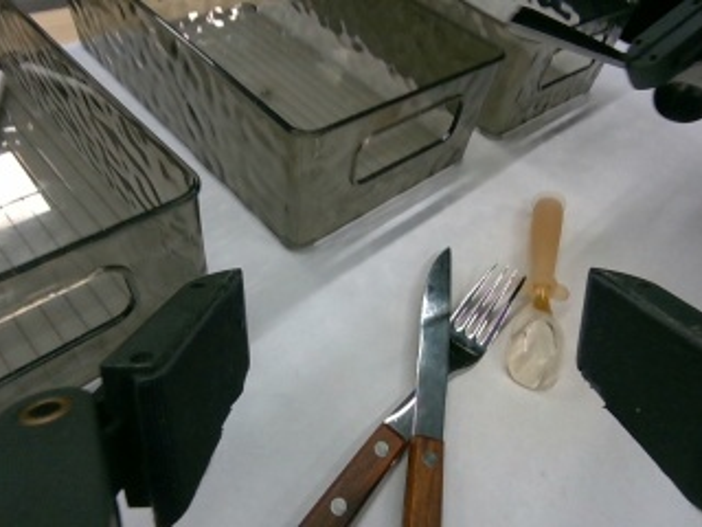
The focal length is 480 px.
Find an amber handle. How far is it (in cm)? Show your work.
Position in the image: (347, 495)
Opposite edges: (340, 472), (369, 495)
Apparent span = sqrt((369 - 340)^2 + (495 - 472)^2) = 37 px
Physical span: about 1.4 cm
Depth = focal length * physical span / apparent span = 480 * 1.4 / 37 = 18.2 cm
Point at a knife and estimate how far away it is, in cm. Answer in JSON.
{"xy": [426, 444], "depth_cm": 19.1}
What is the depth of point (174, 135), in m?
0.295
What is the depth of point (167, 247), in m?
0.172
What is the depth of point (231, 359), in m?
0.089
